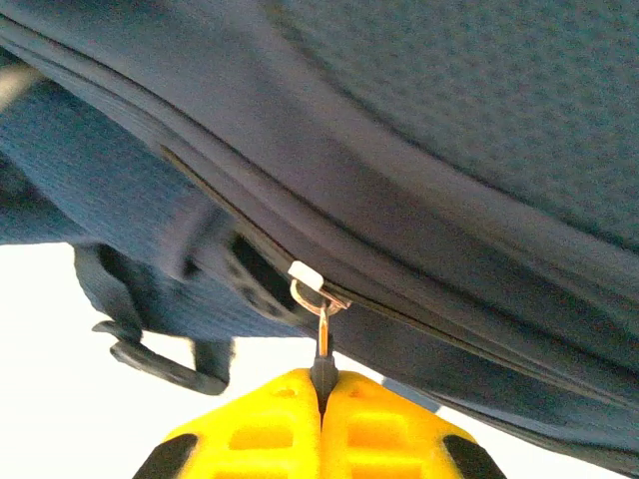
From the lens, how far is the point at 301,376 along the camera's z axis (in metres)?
0.088

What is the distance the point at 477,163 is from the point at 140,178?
8.7cm

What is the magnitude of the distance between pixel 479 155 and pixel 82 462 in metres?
0.267

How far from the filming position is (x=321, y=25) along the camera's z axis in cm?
7.1

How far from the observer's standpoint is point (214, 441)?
2.42 inches

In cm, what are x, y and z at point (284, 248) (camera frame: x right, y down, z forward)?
(-0.9, 0.2, 9.0)

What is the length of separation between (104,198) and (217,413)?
72 millimetres

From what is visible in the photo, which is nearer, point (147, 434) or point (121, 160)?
point (121, 160)

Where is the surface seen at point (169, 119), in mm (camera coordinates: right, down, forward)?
(-34, -27, 86)

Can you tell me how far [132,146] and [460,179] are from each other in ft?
0.284

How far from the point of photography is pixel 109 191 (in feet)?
0.358

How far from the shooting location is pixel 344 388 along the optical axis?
0.081 meters

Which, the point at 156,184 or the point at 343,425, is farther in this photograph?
the point at 156,184

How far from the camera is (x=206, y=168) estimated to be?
0.091 metres

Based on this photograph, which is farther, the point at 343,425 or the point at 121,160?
the point at 121,160

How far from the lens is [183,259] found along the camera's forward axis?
110 millimetres

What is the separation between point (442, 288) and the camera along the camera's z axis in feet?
0.274
